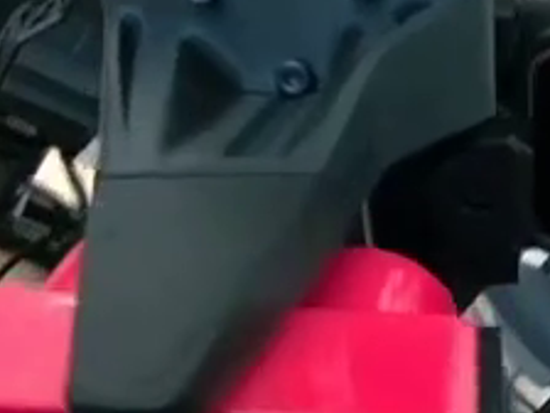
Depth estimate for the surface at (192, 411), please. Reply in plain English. Roughly 77 mm.
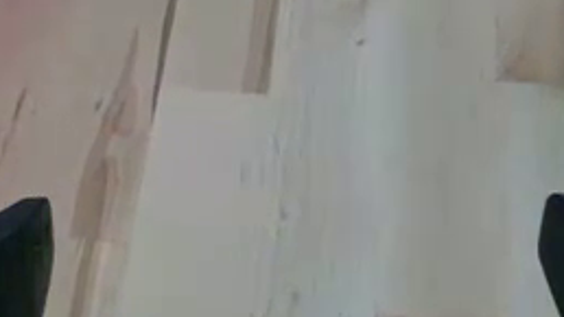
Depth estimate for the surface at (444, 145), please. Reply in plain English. Roughly 267 mm.
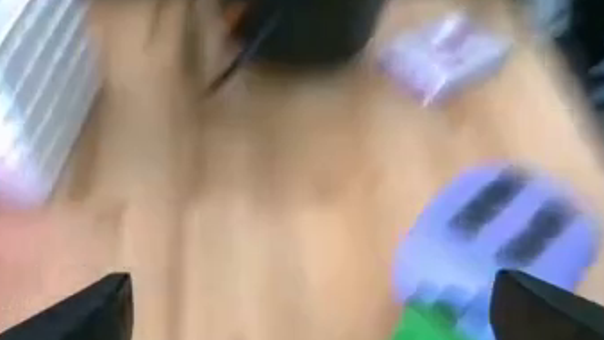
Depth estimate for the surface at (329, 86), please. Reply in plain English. Roughly 498 mm.
